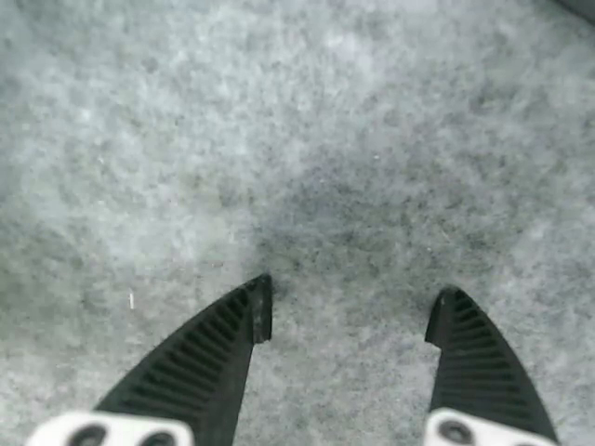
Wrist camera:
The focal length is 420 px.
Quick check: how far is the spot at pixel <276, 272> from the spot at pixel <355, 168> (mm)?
37 mm.
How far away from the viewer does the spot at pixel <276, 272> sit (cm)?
11.8 cm.
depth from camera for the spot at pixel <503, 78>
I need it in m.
0.100 m.
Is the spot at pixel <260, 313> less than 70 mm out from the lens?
No.
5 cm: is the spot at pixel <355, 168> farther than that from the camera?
Yes.
